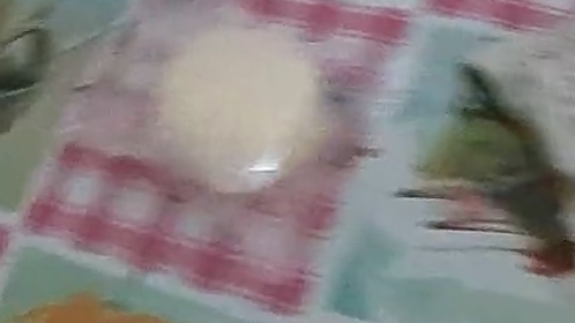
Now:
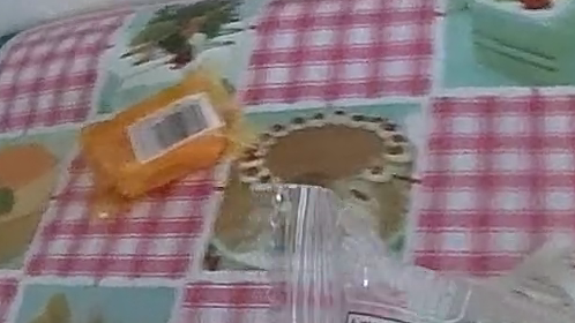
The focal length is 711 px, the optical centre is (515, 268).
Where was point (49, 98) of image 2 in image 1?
out of view
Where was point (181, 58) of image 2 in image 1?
out of view
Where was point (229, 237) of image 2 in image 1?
out of view
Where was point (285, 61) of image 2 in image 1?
out of view
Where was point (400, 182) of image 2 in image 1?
out of view
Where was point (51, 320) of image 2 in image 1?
out of view
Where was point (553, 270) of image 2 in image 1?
out of view
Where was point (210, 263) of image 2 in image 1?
out of view
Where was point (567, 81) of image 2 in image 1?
out of view
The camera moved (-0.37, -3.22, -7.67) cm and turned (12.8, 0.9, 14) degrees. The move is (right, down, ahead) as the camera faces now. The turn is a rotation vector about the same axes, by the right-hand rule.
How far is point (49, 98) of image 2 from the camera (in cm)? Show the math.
In image 1: out of view, so can't triangulate
Estimated depth ≈ 42.8 cm
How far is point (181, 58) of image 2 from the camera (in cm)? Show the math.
In image 1: out of view, so can't triangulate
Estimated depth ≈ 42.8 cm
